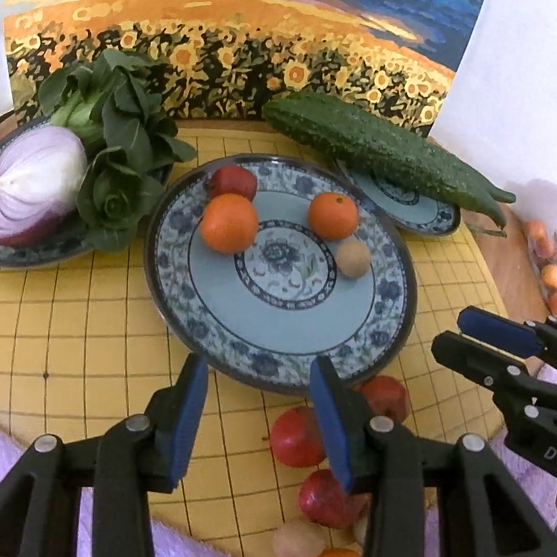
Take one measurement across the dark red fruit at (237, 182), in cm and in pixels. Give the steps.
True size: about 3.2 cm
Opposite edges: (208, 180), (257, 184)
Apparent size = sqrt((257 - 208)^2 + (184 - 180)^2) = 49 px
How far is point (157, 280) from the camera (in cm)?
16.1
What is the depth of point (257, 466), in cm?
14.0
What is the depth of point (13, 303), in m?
0.15
